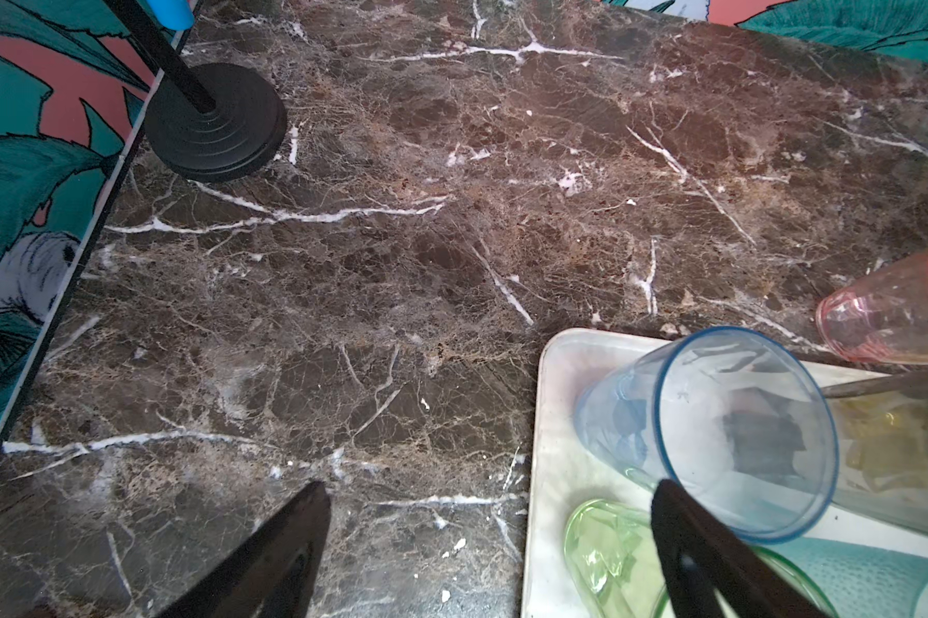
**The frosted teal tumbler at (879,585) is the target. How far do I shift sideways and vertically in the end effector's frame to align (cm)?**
right by 19.7 centimetres and down by 11.1 centimetres

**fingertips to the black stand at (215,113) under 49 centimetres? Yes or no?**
yes

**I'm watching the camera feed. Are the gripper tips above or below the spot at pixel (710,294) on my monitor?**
below

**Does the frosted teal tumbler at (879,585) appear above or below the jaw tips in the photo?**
below

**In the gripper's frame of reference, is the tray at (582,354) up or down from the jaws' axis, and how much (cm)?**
down by 8.2 centimetres

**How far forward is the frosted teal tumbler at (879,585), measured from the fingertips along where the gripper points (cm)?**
3.4 centimetres

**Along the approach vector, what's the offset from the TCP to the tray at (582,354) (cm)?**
18.0 centimetres

